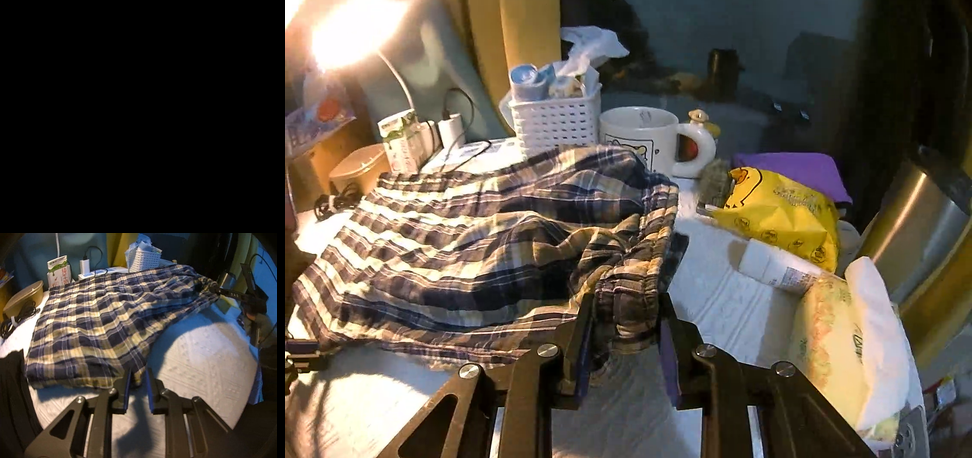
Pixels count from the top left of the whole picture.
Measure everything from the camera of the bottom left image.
- farther item, pixel x=139, y=434 vs pixel x=119, y=307: pixel x=119, y=307
- closest to lens, the pants at pixel x=104, y=316 or pixel x=143, y=277: the pants at pixel x=104, y=316
- more distant of pixel x=179, y=266 / pixel x=65, y=340: pixel x=179, y=266
- pixel x=60, y=341 depth estimate: 0.127m
- pixel x=143, y=333 observed depth: 0.154m
- pixel x=65, y=340 ↔ the pants at pixel x=104, y=316 distance: 0.075m
